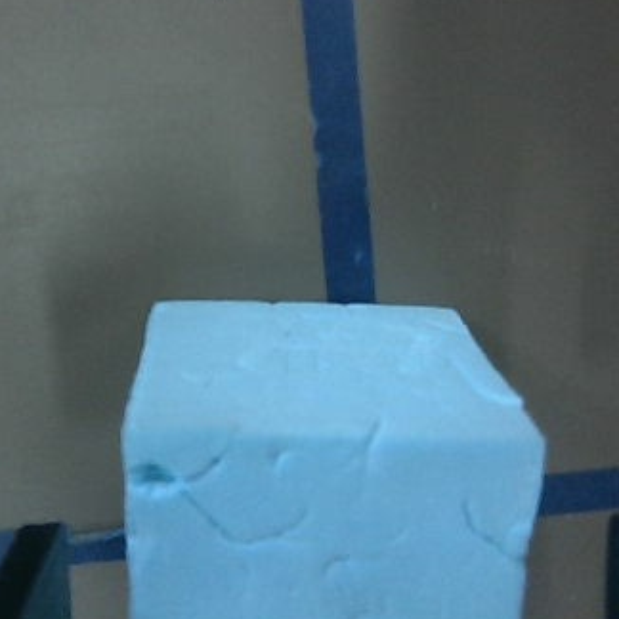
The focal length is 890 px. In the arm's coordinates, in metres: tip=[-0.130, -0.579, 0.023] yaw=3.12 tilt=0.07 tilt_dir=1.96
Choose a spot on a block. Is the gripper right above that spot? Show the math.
Block: pixel (329, 495)
Spot straight below the gripper: (331, 539)
Offset right in the picture ~ -0.004 m
Offset up in the picture ~ 0.025 m
Picture right, in the arm's axes = (cos(yaw), sin(yaw)) = (cos(3.12), sin(3.12)) = (-1.000, 0.022)
Picture up, in the arm's axes = (-sin(yaw), cos(yaw)) = (-0.022, -1.000)
Move = offset right * picture right + offset up * picture up = -0.004 * (-1.000, 0.022) + 0.025 * (-0.022, -1.000) = (0.003, -0.025) m
Target = tip + move = (-0.130, -0.579) + (0.003, -0.025) = (-0.127, -0.604) m
Distance to move = sqrt(0.003**2 + (-0.025)**2) = 0.025 m
Lined up (within 0.02 m)? 0.025 >= 0.02, so no
